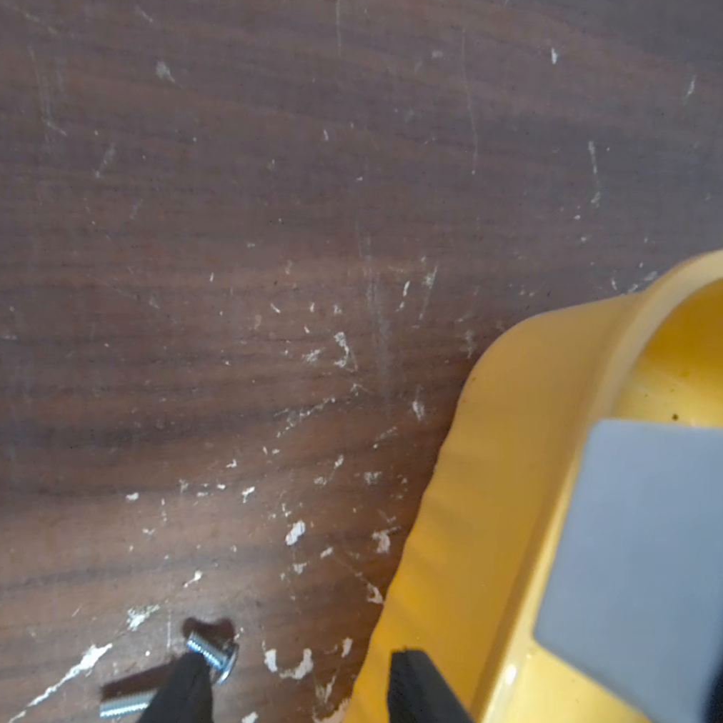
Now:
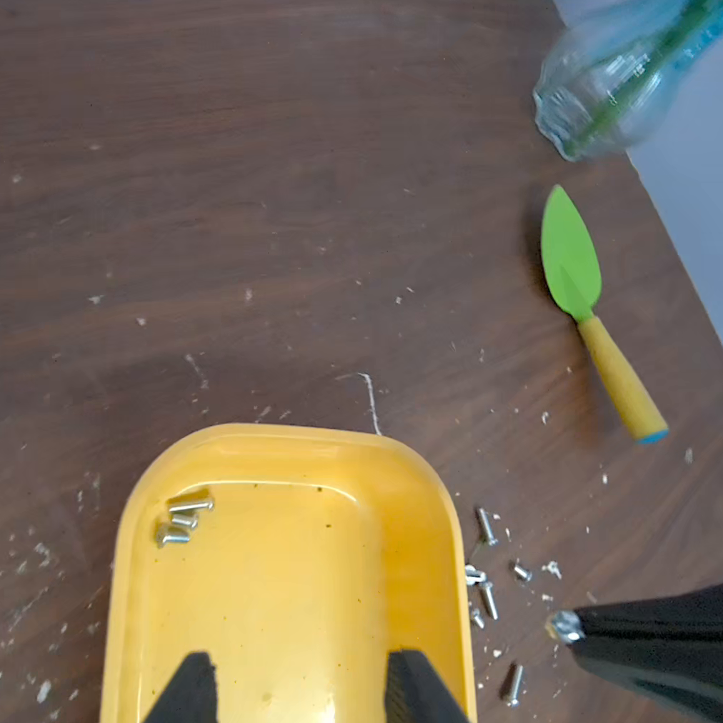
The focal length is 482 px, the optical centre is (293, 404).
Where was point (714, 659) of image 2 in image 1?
moved
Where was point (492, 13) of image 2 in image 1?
out of view
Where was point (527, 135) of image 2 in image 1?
out of view
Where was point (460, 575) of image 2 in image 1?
moved
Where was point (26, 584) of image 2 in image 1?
[312, 382]
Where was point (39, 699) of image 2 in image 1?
[288, 540]
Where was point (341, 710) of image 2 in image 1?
[595, 698]
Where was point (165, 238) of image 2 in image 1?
out of view
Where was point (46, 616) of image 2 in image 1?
[323, 437]
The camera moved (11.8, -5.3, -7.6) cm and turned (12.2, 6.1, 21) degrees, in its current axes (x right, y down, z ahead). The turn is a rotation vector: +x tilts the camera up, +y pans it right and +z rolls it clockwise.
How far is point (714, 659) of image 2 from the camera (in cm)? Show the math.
In image 1: it moved, so can't triangulate
Depth by eye: about 10.7 cm
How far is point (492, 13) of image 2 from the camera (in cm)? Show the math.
In image 1: out of view, so can't triangulate
Depth by eye: about 47.2 cm
